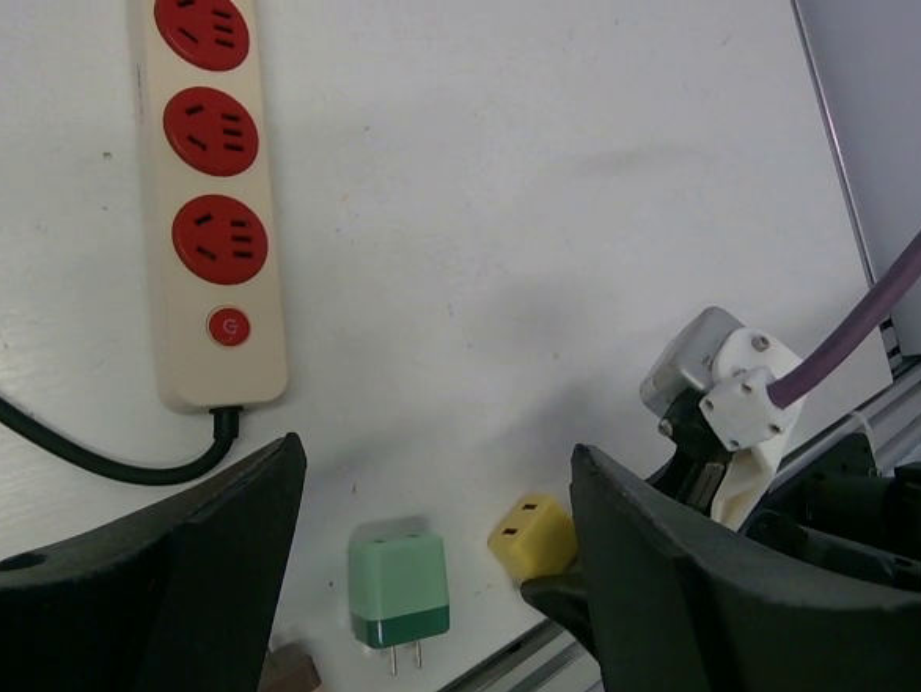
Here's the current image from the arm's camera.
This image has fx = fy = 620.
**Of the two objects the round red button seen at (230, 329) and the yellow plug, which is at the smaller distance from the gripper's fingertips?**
The round red button.

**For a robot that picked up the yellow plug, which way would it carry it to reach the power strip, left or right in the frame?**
Left.

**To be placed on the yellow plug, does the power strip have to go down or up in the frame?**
Down.

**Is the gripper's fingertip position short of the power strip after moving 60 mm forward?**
Yes.

